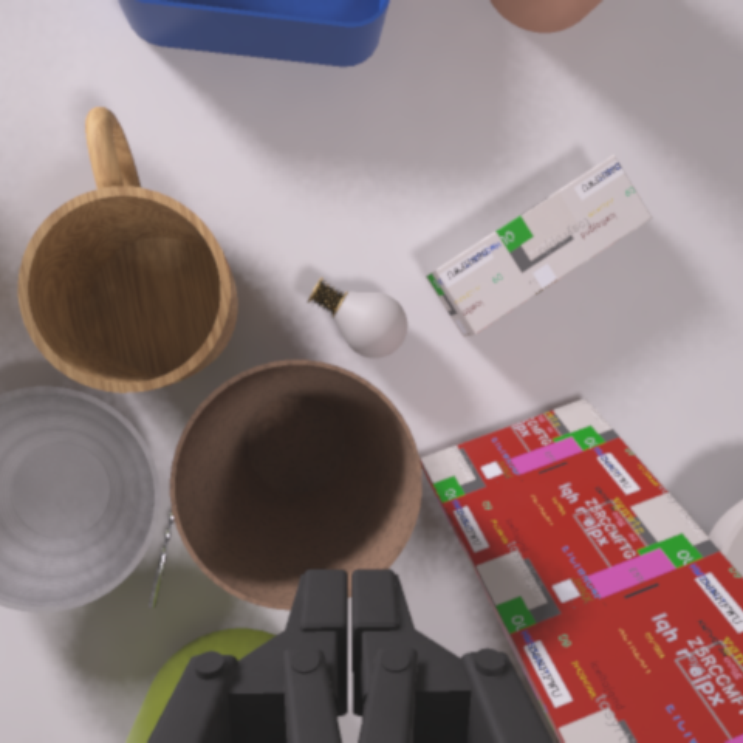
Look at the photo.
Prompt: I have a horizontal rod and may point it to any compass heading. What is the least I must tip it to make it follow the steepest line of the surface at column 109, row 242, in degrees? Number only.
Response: 87

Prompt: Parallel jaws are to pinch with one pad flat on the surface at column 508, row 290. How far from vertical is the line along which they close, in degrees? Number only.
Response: 0

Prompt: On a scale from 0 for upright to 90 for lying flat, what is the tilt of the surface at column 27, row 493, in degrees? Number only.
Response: 90

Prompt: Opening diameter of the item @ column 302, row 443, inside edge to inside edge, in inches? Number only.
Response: 2.9

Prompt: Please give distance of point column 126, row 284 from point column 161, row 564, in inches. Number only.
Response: 5.0

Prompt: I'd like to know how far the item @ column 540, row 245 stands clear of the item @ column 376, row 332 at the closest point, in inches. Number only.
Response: 0.8

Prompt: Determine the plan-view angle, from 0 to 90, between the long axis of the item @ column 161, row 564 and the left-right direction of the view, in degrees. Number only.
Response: 78

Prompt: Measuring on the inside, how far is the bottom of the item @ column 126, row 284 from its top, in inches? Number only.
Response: 2.7

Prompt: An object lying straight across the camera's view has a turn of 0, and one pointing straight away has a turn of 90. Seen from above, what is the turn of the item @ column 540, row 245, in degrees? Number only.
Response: 33

